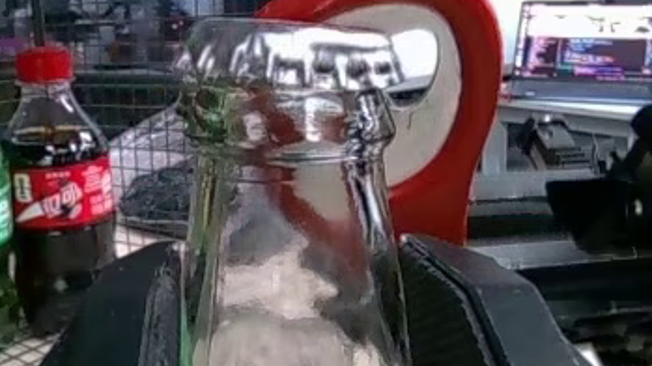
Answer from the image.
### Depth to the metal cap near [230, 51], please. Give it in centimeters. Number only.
8.8

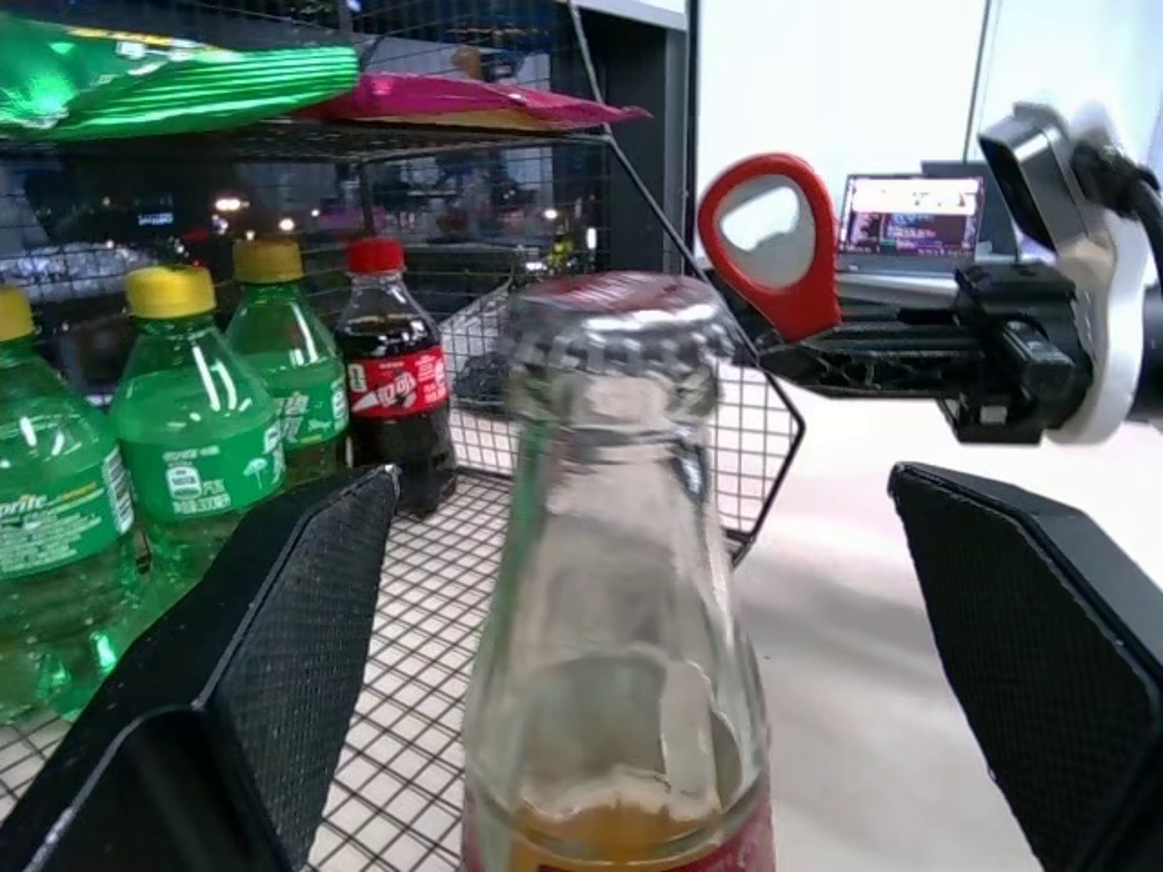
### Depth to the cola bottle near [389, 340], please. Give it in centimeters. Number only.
41.2

